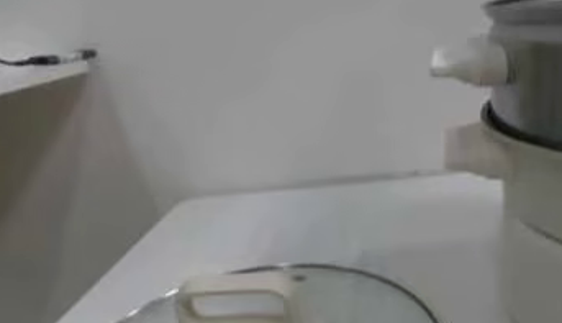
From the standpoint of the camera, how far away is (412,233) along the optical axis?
21.47 inches

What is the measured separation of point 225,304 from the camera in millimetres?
393

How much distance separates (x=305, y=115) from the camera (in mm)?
715

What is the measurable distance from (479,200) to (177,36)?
1.402ft

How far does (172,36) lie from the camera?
723mm

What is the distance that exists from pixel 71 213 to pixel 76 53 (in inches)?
9.39

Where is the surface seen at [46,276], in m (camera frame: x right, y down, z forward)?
(-0.375, 0.185, 0.870)

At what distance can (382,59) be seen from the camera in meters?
0.68

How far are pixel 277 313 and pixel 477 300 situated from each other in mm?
161

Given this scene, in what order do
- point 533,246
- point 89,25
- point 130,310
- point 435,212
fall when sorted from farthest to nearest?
point 89,25, point 435,212, point 130,310, point 533,246

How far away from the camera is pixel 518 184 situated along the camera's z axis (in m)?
0.32

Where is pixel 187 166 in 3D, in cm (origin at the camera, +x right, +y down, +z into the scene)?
(-13.0, 0.9, 76.8)

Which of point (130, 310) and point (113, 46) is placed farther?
point (113, 46)

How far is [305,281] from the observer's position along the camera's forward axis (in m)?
0.48

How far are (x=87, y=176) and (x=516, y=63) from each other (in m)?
0.66

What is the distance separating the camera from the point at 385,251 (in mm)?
515

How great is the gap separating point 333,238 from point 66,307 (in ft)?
1.76

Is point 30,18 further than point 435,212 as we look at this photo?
Yes

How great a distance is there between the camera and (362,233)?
1.856 ft

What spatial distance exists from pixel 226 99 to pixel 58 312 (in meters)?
0.47

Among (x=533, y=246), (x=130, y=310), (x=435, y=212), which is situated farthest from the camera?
(x=435, y=212)

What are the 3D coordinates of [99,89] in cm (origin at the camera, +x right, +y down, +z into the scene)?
(-24.7, -9.6, 76.5)

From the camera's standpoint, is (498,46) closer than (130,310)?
Yes
